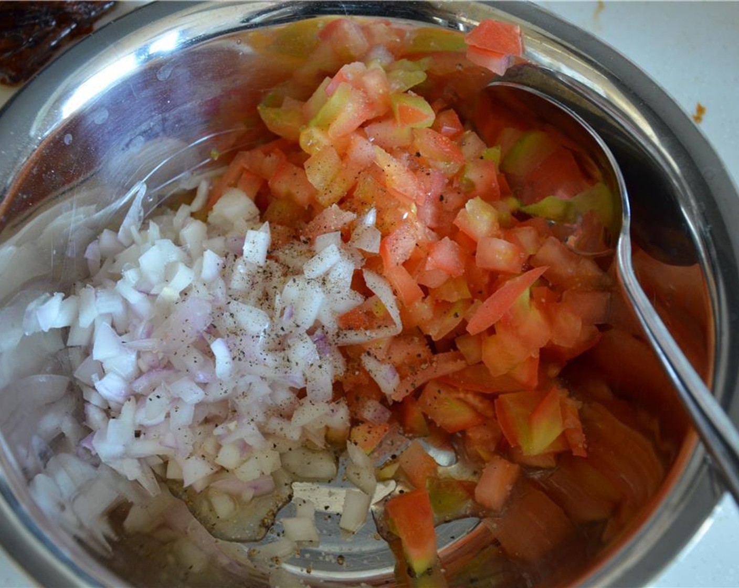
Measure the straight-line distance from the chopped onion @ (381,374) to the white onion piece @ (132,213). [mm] 84 mm
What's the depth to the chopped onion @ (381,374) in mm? 302 mm
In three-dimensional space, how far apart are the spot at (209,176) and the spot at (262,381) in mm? 71 mm
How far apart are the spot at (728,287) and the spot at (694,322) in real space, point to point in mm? 12 mm
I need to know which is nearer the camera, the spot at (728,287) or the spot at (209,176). the spot at (728,287)
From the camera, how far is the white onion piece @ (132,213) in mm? 317 mm
